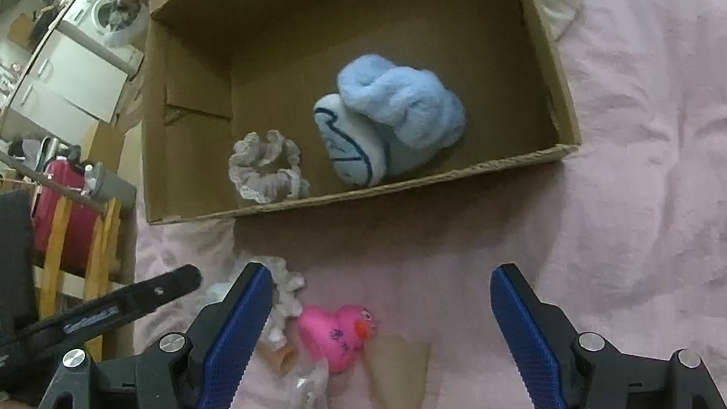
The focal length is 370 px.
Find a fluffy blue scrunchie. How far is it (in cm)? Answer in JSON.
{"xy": [404, 99], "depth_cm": 18.9}
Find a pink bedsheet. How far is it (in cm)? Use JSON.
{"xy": [691, 150], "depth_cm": 16.5}
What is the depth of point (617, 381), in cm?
5.7
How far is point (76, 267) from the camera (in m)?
1.192
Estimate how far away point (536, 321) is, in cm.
8.1
